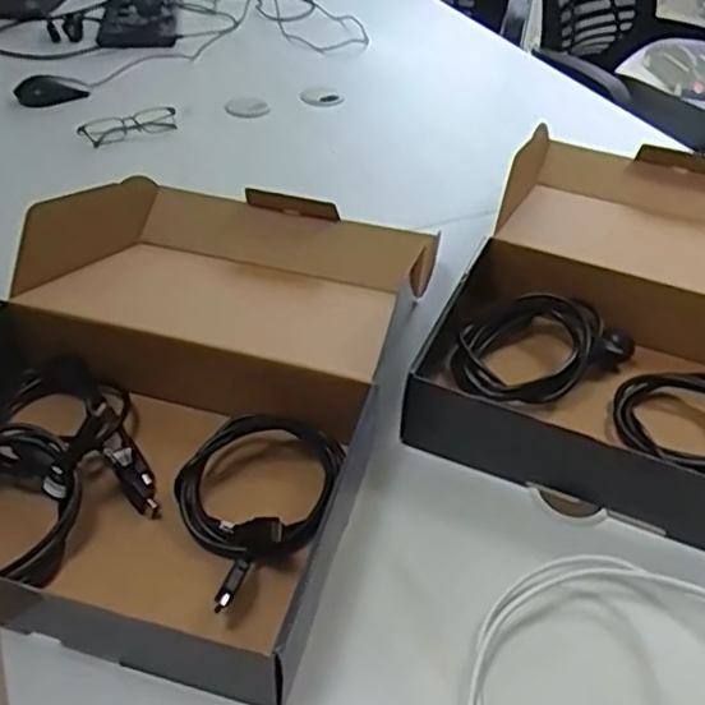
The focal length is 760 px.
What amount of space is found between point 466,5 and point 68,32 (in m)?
1.117

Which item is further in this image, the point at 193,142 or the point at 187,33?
the point at 187,33

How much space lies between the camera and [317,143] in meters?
1.190

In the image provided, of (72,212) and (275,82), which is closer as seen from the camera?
(72,212)

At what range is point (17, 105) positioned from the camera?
1.148 metres

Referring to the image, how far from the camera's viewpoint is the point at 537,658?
20.56 inches

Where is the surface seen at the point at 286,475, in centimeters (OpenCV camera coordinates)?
(-5.5, 10.4, 63.7)

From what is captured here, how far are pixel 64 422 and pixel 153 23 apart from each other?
0.903 m

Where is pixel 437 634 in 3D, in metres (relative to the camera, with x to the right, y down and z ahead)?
(0.059, 0.196, 0.526)

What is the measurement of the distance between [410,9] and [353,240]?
778mm

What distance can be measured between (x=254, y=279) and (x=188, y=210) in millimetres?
109

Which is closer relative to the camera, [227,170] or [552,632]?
[552,632]

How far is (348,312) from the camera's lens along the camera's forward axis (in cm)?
79.5

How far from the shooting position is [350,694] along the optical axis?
495 millimetres

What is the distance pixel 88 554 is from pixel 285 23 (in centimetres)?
111.1

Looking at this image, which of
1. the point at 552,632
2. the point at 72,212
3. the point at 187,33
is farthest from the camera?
the point at 187,33

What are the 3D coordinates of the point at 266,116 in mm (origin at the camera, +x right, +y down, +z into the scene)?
(-130, -355, 1138)

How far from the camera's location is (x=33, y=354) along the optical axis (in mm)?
636

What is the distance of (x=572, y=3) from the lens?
1.905m

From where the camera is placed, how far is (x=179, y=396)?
2.208 ft

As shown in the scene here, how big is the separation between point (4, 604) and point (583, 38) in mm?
1951

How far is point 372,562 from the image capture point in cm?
57.2

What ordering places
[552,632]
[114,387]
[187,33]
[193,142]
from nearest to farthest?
[552,632] < [114,387] < [193,142] < [187,33]
